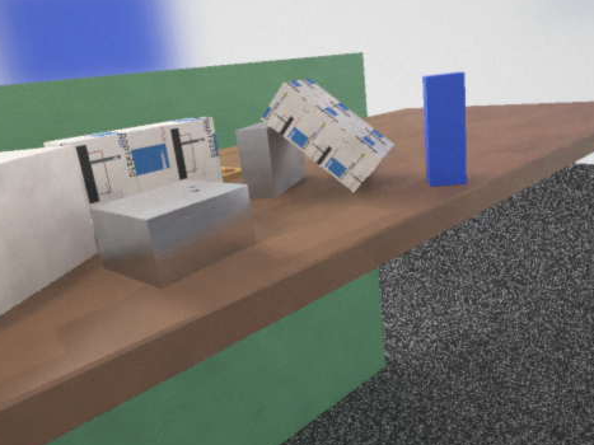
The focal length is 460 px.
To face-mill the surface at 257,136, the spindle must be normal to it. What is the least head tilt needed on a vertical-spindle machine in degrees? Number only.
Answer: 89
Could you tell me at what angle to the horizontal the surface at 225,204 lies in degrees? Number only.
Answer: 90
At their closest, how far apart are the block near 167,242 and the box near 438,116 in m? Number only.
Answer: 0.205
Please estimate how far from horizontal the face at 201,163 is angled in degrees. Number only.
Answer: 90
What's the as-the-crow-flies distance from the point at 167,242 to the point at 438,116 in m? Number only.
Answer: 0.291
